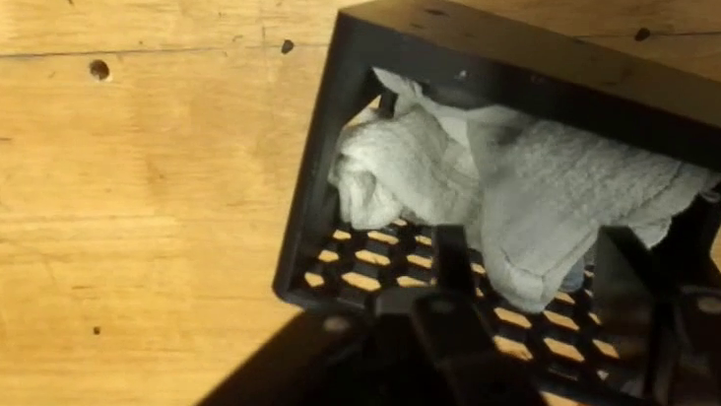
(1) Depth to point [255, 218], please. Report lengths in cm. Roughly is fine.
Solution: 34 centimeters.
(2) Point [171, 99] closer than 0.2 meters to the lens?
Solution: Nope.
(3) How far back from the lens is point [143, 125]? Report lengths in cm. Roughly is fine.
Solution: 34 centimeters.
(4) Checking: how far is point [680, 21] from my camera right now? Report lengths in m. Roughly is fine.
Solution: 0.27 meters.
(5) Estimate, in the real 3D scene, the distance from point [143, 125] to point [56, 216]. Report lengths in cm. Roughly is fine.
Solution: 7 centimeters.
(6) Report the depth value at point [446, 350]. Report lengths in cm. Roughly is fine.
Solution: 11 centimeters.
